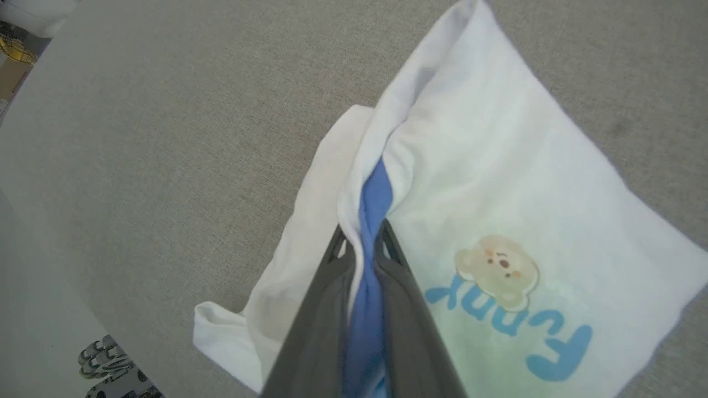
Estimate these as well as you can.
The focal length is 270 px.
foreground pick, the spot at pixel 204,224 vs the spot at pixel 222,377 ... The spot at pixel 222,377.
which farther the spot at pixel 207,132 or the spot at pixel 582,285 ... The spot at pixel 207,132.
less depth (the spot at pixel 251,142 vs the spot at pixel 510,138) ... The spot at pixel 510,138.
